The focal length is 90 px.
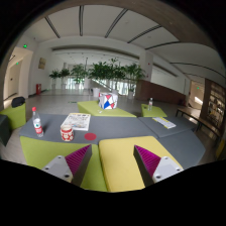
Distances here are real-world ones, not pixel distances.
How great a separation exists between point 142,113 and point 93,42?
15.646ft

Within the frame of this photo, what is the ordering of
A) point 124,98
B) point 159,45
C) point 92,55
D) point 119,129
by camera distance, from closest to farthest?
1. point 119,129
2. point 159,45
3. point 124,98
4. point 92,55

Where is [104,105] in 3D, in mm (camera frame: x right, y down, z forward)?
(-121, -101, 1214)

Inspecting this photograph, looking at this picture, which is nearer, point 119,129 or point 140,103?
point 119,129

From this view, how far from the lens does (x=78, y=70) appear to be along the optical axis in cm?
535.9

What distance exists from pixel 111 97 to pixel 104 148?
84.6 centimetres

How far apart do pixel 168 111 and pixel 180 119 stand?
8.798 feet

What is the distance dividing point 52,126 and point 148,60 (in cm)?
534.2

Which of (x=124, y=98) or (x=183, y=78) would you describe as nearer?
(x=124, y=98)

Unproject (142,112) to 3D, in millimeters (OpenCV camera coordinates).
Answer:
(502, -4, 1445)

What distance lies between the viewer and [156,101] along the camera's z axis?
5605 millimetres

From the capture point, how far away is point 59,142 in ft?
1.609

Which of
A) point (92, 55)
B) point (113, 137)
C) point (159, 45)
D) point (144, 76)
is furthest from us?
point (92, 55)

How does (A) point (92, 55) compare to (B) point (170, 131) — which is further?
(A) point (92, 55)

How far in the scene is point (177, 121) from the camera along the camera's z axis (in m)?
1.197

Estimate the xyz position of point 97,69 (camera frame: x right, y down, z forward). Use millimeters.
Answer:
(-694, -1872, 3524)

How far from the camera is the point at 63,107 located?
7.373 feet

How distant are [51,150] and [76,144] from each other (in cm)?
17.7

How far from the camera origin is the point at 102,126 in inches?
31.81

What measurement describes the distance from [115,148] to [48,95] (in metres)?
4.624

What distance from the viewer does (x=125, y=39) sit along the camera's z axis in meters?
3.162

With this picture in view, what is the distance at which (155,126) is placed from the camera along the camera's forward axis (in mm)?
935

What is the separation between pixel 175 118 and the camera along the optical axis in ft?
4.442
